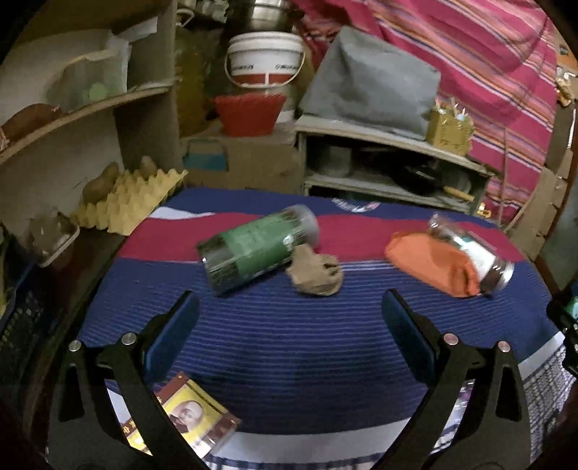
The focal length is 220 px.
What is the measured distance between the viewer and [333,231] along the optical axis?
11.90 inches

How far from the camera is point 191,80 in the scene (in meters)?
0.580

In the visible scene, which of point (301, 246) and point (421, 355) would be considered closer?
point (421, 355)

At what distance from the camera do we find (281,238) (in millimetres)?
227

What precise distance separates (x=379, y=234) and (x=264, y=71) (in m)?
0.704

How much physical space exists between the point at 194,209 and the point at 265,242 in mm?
160

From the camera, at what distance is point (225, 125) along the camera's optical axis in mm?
608

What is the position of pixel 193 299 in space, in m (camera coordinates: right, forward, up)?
(-0.046, 0.097, -0.033)

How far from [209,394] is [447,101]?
129.7 centimetres

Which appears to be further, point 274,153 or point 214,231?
point 274,153

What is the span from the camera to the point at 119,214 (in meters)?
0.418

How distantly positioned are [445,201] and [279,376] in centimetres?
86.7

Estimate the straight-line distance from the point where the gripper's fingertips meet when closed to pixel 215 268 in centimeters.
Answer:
9.2

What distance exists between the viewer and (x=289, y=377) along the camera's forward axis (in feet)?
0.509

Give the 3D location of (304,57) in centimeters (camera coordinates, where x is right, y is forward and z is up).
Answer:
(6.0, 69.7, 69.0)

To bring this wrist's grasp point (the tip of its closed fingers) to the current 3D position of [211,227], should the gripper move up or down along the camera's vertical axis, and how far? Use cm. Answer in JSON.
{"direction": "up", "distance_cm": 3.9}

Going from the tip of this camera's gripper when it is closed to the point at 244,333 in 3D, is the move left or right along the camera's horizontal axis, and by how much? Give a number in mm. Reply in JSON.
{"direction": "left", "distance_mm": 41}

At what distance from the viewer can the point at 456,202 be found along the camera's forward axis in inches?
27.78

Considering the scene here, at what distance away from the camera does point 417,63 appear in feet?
1.641

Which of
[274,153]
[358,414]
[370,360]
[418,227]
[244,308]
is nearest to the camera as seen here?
[358,414]

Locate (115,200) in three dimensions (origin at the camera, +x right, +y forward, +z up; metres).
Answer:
(-0.464, 0.458, 0.080)

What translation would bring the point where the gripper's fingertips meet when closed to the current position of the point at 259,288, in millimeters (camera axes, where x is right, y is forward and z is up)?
(-31, 99, -26)

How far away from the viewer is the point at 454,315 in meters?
0.194

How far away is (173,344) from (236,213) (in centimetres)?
25.5

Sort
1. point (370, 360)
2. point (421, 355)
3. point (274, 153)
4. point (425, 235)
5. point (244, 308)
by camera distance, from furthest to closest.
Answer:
point (274, 153) → point (425, 235) → point (244, 308) → point (370, 360) → point (421, 355)

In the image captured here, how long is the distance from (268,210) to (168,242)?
15.0cm
